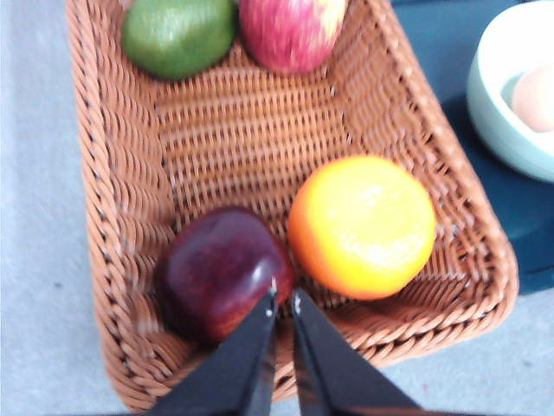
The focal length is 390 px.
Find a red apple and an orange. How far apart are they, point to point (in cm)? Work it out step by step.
Red apple: pixel (220, 264), depth ≈ 17.4 cm
Orange: pixel (362, 221), depth ≈ 19.1 cm
Difference across the image ≈ 6.9 cm
Depth difference = 19.1 − 17.4 = 1.7 cm
Total distance = √(difference across the image² + depth difference²) = √(6.9² + 1.7²) = 7.1 cm
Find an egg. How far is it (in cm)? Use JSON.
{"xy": [533, 91], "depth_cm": 30.6}
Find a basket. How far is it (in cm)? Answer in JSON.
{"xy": [235, 134], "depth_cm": 27.3}
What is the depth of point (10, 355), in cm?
21.4
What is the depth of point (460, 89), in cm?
32.8
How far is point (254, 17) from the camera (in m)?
0.249
